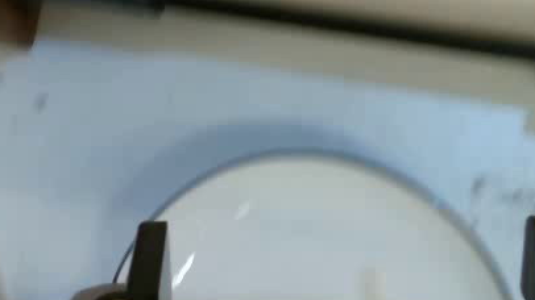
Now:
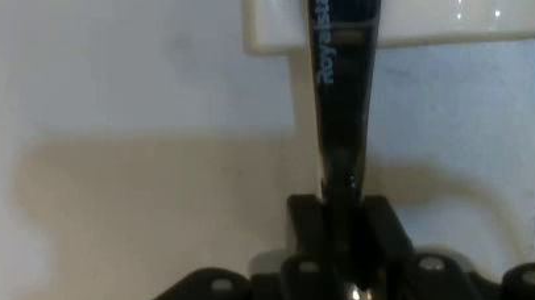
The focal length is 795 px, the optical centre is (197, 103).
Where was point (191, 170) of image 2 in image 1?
out of view
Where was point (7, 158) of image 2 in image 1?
out of view
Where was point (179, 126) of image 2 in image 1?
out of view
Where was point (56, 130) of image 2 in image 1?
out of view
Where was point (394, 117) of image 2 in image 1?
out of view
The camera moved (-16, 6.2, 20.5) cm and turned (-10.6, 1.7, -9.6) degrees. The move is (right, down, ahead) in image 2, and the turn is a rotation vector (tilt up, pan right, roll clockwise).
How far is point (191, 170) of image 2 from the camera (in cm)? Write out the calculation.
Same point in image 1: out of view, so can't triangulate
Depth ~ 21.4 cm
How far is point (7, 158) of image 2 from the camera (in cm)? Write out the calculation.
Same point in image 1: out of view, so can't triangulate
Depth ~ 22.2 cm
